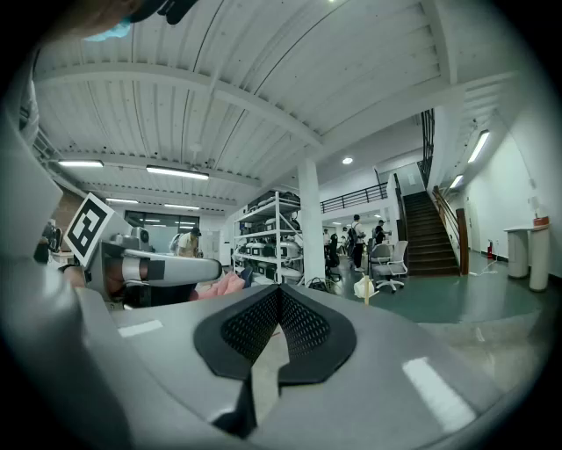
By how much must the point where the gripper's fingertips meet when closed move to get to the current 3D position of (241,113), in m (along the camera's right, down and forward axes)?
(-0.499, -1.378, 1.245)

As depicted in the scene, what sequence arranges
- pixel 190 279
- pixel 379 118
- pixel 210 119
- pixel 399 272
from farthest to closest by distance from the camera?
pixel 399 272 → pixel 210 119 → pixel 379 118 → pixel 190 279

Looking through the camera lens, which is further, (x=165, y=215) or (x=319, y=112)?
(x=165, y=215)

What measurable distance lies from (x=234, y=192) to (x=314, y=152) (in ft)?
9.464

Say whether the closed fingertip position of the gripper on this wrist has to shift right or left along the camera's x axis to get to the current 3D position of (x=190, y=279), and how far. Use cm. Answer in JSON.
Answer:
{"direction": "left", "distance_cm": 8.7}

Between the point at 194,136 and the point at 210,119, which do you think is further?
the point at 194,136

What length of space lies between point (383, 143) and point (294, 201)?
526.3 centimetres

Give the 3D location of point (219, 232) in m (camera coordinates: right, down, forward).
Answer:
(-2.667, 0.532, 5.404)

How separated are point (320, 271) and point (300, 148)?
2009 mm

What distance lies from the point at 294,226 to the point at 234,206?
3.372m

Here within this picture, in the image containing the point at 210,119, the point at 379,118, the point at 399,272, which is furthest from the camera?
the point at 399,272

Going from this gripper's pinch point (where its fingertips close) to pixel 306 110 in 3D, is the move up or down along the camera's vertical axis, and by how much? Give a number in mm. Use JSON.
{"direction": "up", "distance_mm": 1408}

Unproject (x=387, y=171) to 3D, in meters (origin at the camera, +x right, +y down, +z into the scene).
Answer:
(4.866, -2.221, 4.931)

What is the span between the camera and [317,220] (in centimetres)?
194.6

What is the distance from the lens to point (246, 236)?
2560mm

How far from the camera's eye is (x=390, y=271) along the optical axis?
1.637 metres

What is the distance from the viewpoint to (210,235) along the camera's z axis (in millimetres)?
5170

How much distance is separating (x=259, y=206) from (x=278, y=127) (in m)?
1.426

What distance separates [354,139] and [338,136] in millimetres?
222

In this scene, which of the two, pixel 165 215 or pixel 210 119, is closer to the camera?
pixel 210 119

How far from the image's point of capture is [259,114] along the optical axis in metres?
1.244

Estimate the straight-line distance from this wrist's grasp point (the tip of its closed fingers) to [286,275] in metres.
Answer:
1.800

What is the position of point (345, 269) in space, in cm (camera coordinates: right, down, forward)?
(185.6, 143.2, 350.5)

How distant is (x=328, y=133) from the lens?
168.4 cm

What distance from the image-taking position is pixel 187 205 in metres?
4.178

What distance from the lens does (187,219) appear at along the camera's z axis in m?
4.857

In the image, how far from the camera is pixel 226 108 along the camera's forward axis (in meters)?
1.240
